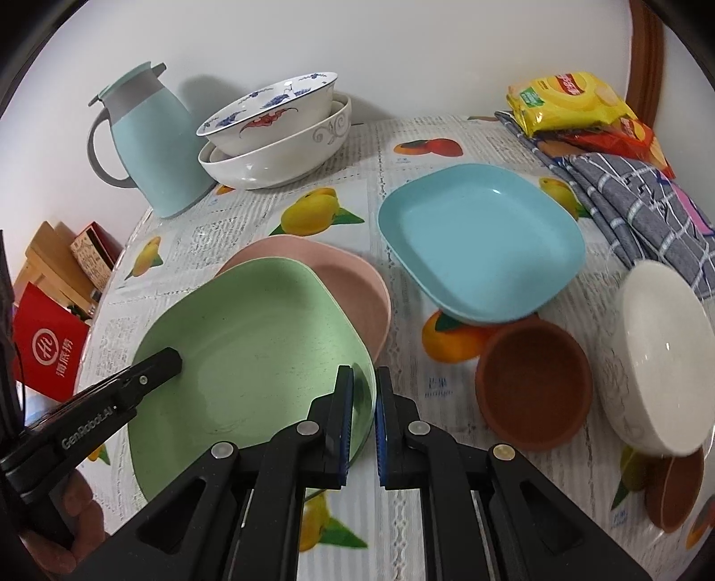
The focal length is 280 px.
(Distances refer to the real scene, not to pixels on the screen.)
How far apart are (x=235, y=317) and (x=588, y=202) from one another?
32.9 centimetres

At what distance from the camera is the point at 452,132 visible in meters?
0.304

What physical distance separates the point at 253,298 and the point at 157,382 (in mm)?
83

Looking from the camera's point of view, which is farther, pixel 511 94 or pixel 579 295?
pixel 511 94

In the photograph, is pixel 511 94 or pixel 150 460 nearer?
pixel 150 460

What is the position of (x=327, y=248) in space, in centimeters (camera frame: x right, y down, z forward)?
(-2.5, -4.0, 19.0)

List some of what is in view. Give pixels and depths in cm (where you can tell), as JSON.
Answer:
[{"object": "sky-blue square plastic plate", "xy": [483, 242], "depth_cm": 19.3}, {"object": "pink square plastic plate", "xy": [358, 286], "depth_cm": 17.9}, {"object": "terracotta-brown round bowl", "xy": [534, 393], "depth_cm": 12.5}, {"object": "glossy white ceramic bowl", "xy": [662, 358]}]

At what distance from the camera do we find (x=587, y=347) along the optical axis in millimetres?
141

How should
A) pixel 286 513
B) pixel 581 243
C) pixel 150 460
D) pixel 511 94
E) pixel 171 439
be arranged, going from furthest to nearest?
pixel 511 94
pixel 581 243
pixel 171 439
pixel 150 460
pixel 286 513

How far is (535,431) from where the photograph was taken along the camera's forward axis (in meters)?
0.110

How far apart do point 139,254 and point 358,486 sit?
15.47 inches

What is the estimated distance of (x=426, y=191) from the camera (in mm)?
213

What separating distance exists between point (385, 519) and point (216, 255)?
0.870ft

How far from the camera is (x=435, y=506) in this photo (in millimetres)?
47

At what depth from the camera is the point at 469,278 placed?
0.592 feet

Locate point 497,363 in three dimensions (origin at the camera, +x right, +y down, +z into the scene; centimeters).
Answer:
(7.1, 3.1, 13.1)

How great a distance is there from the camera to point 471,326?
0.546 ft

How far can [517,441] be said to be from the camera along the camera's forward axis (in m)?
0.103
